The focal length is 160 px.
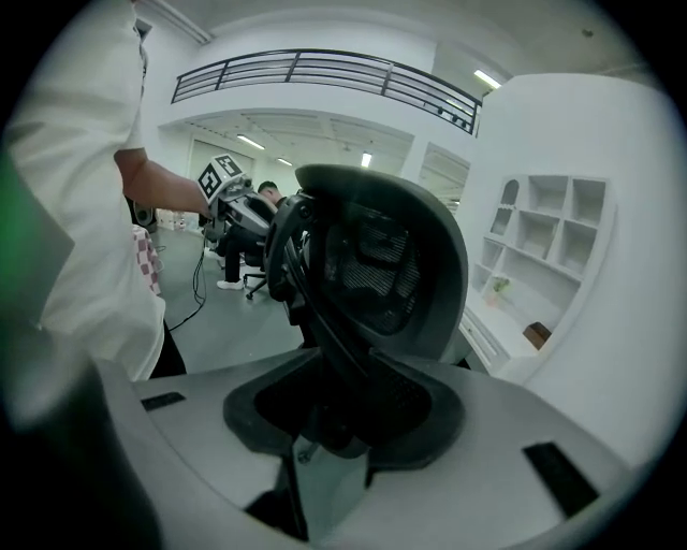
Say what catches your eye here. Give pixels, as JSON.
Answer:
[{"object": "backrest", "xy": [385, 269]}]

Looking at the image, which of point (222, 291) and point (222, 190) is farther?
point (222, 291)

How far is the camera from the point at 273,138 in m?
3.466

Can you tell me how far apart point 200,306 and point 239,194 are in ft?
4.975

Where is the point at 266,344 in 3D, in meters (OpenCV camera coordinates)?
(-0.591, 0.581, 1.123)

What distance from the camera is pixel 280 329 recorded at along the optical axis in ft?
4.279

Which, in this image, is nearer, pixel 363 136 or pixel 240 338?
pixel 240 338

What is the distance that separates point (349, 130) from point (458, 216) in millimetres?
2659

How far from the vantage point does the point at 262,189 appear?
4.435 ft

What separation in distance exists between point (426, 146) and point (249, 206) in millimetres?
2663

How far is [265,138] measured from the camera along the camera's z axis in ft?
11.419

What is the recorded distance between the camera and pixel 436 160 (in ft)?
8.348

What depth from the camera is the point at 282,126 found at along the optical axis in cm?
279.2

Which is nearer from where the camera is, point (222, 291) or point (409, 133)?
point (222, 291)

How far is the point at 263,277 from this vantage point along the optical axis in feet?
5.896

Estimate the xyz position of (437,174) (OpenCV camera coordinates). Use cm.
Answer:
(218.9, -220.0, 313.3)

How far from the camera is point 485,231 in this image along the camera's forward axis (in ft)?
4.110

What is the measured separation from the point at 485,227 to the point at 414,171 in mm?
1310
